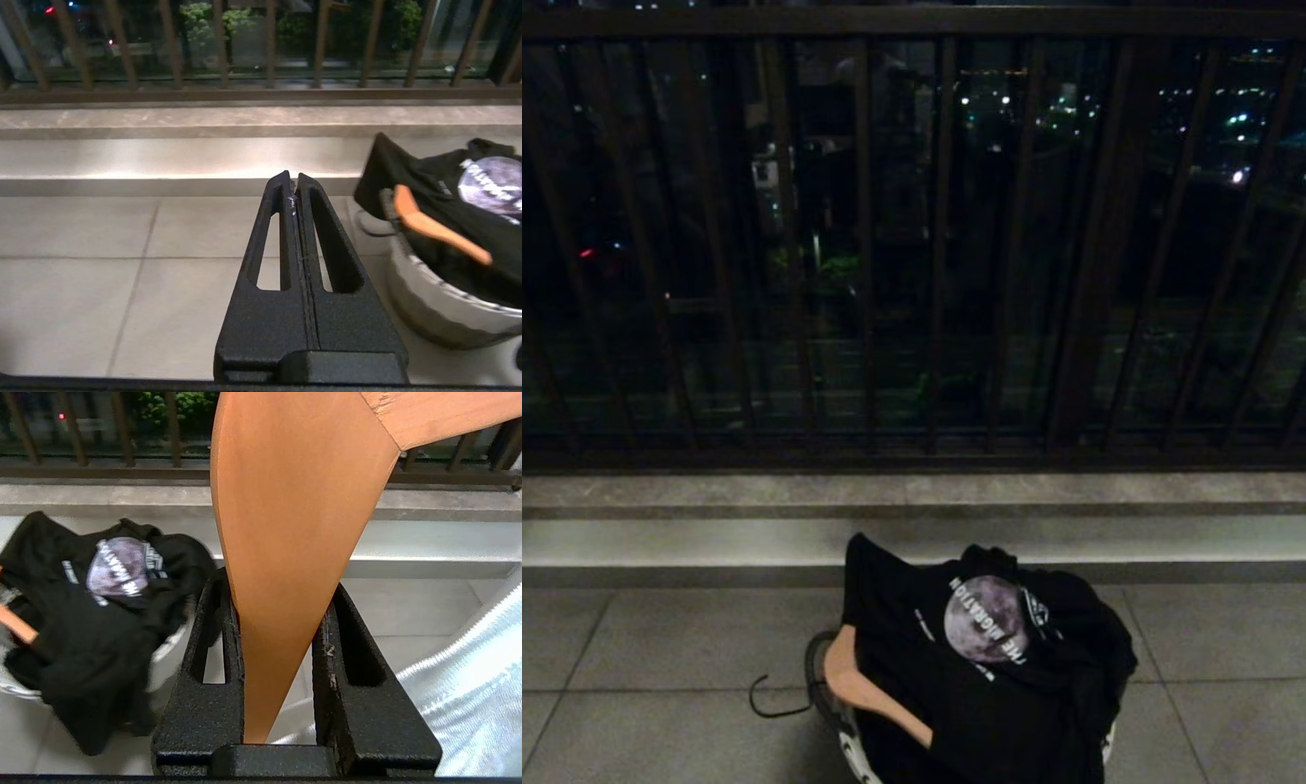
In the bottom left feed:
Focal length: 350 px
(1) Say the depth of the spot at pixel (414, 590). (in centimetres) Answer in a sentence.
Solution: In this image, the depth of the spot at pixel (414, 590) is roughly 110.5 centimetres.
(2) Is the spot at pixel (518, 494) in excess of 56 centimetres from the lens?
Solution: yes
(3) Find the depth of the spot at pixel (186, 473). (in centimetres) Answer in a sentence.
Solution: Looking through the camera, the spot at pixel (186, 473) is about 93.1 centimetres away.
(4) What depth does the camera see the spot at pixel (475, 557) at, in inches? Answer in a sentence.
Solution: In this image, the depth of the spot at pixel (475, 557) is roughly 43.8 inches.
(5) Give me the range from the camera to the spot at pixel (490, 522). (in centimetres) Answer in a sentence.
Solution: The spot at pixel (490, 522) is at a depth of 103.1 centimetres.
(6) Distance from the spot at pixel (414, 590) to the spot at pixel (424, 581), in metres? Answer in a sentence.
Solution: The distance separating the spot at pixel (424, 581) and the spot at pixel (414, 590) is roughly 0.065 metres.
